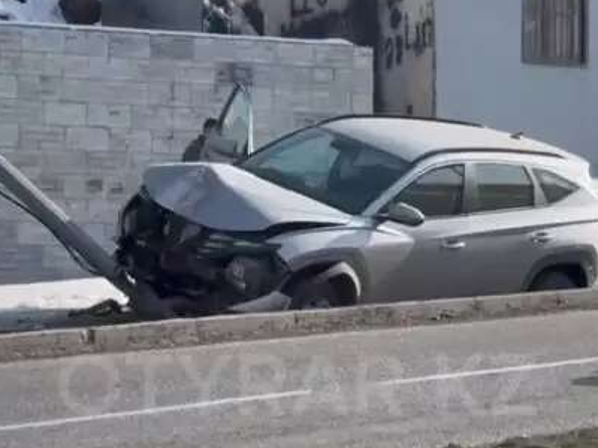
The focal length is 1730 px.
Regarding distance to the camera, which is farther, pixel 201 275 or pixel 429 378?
pixel 201 275

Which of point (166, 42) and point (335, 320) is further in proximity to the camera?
point (166, 42)

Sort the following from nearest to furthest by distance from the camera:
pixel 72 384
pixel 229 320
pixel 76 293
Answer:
1. pixel 72 384
2. pixel 229 320
3. pixel 76 293

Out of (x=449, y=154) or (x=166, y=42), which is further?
(x=166, y=42)

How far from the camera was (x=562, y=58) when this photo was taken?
23.8 meters

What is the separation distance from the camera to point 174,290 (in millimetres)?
14266

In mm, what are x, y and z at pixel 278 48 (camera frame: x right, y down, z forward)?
(-225, -1958, 19230)

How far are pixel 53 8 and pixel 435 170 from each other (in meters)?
28.4

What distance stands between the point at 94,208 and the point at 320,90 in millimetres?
2974

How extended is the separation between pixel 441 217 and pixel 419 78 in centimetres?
803

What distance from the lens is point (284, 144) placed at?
51.0ft

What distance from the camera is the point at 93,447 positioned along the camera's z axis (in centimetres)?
921

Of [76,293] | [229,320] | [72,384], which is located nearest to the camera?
[72,384]

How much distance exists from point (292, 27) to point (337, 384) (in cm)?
1540

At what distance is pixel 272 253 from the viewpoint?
13.8 m

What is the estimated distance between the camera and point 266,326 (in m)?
13.7

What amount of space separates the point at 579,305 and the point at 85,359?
17.4ft

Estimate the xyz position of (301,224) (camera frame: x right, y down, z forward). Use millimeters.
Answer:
(18, 6, 13990)

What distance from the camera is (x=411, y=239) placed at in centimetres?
1471

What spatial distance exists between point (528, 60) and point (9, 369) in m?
12.7

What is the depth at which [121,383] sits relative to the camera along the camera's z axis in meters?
11.5

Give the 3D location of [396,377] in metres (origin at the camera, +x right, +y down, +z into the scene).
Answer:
(0.66, 1.03, 11.64)

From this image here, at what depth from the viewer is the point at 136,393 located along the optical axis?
11036 millimetres
